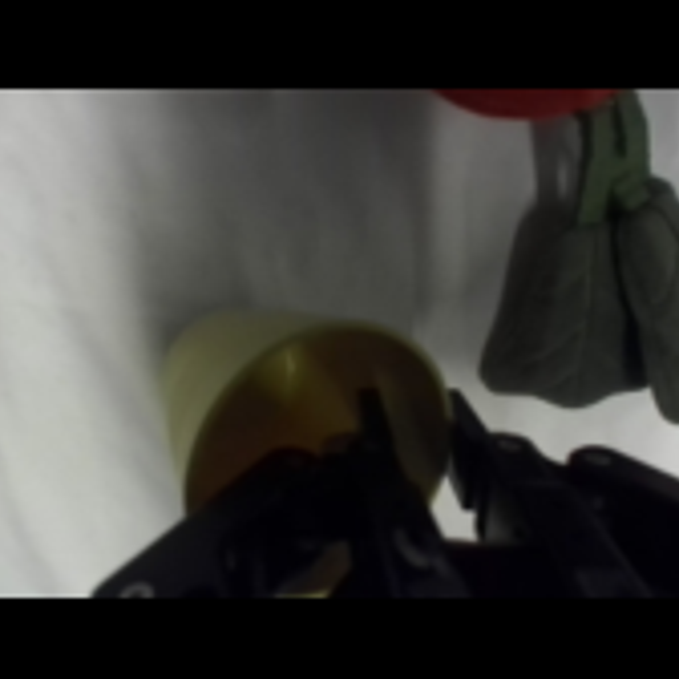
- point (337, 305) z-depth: 19.6 centimetres
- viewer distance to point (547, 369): 19.5 centimetres
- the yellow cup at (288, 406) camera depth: 19.8 centimetres
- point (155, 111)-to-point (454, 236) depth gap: 2.6 centimetres
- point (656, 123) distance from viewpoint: 19.0 centimetres
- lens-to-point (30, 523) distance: 20.8 centimetres
